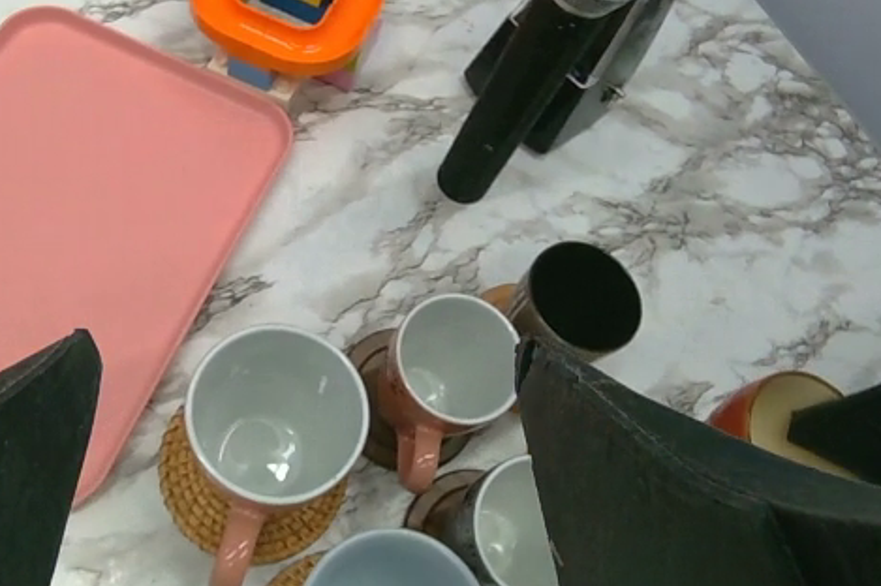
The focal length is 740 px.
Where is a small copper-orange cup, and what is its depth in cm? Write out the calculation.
Position in the image: (448, 385)
Opposite edges: (393, 424), (504, 318)
Span in pixels = √((504 - 393)² + (424 - 318)²) = 153 px
Physical span ≈ 8.1 cm
Distance = focal length × physical span / span in pixels = 740 × 8.1 / 153 = 39.2 cm
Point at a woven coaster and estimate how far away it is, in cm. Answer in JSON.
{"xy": [196, 508], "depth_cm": 39.9}
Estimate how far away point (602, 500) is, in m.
0.104
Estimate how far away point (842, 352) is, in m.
0.535
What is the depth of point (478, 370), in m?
0.399
